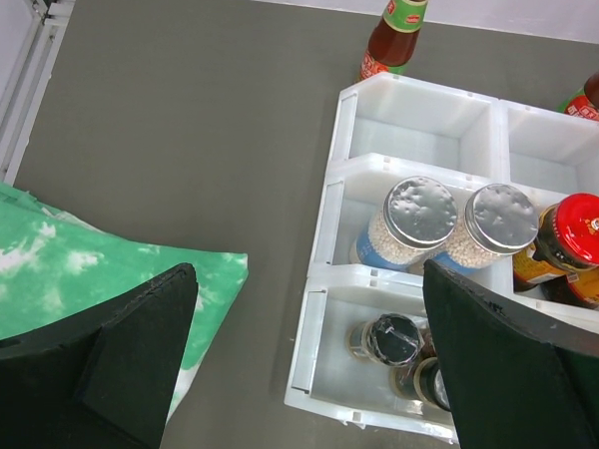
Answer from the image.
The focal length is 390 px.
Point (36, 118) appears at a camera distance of 0.464 m.
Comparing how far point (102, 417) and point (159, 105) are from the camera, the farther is point (159, 105).
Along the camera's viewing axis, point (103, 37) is 0.516 m out.
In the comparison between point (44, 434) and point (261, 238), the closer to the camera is point (44, 434).
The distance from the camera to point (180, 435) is 0.361 m.
